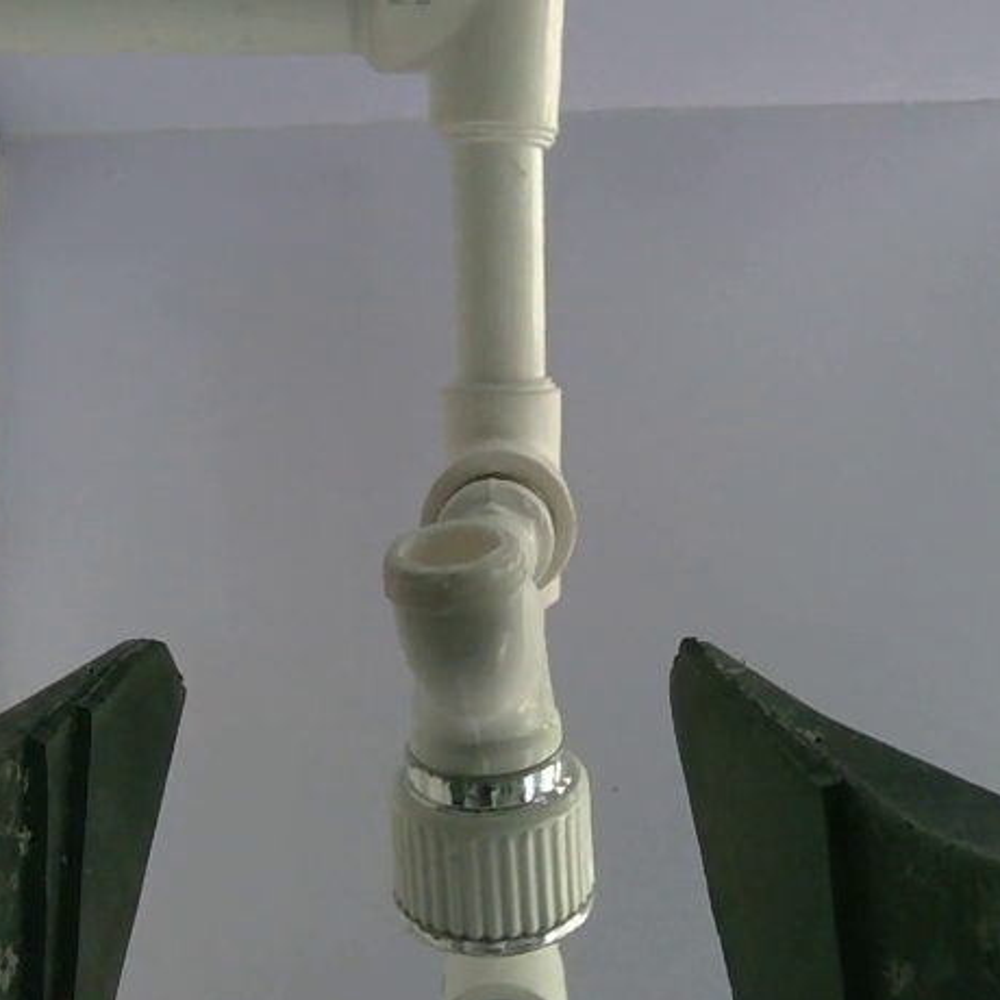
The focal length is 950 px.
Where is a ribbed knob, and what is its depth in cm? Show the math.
Location: (496, 868)
Opposite edges: (396, 864), (593, 849)
Apparent span = √((593 - 396)² + (864 - 849)²) = 198 px
Physical span ≈ 3.4 cm
Depth = focal length × physical span / apparent span = 950 × 3.4 / 198 = 16.3 cm
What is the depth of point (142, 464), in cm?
76.3
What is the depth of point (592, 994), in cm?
68.2
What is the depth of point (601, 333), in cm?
77.3
